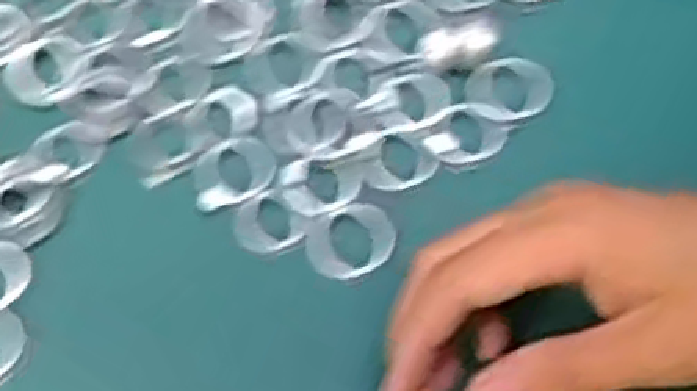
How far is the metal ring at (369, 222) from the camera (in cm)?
40.5
